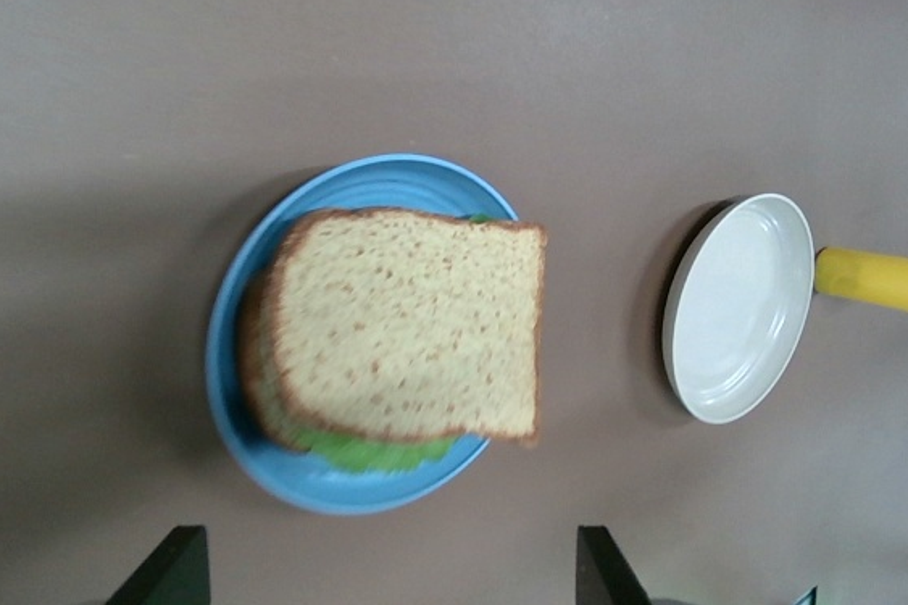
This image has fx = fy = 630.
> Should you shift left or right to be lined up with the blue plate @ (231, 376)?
left
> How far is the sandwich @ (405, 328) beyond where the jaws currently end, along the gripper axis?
4.5 inches
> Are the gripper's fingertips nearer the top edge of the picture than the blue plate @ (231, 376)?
no
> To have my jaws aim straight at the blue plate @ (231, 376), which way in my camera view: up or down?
up
